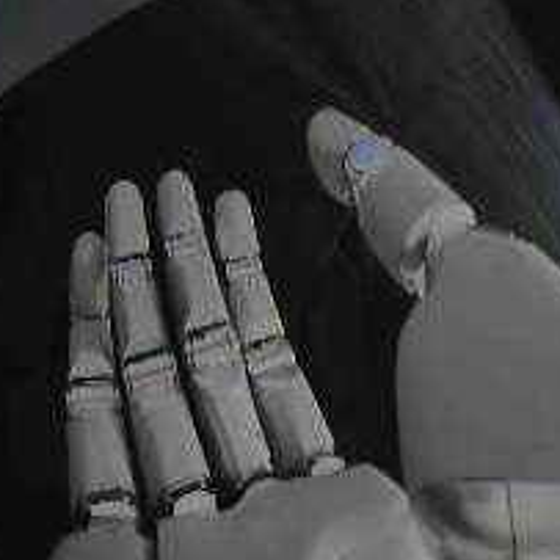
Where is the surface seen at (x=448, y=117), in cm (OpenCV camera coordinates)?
(56.2, -44.6, 111.9)

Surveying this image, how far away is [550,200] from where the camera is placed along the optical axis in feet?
4.726

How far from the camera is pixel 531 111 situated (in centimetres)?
160.5

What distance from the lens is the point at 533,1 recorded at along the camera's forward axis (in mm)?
1776

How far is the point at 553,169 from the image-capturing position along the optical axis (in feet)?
5.181

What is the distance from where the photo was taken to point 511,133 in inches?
54.52

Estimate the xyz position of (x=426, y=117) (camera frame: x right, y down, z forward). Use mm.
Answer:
(450, -411, 1054)

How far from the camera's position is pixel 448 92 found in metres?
1.165

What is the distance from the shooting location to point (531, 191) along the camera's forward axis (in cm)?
134.0

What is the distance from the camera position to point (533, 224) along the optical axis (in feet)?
4.160

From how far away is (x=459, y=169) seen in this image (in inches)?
42.33
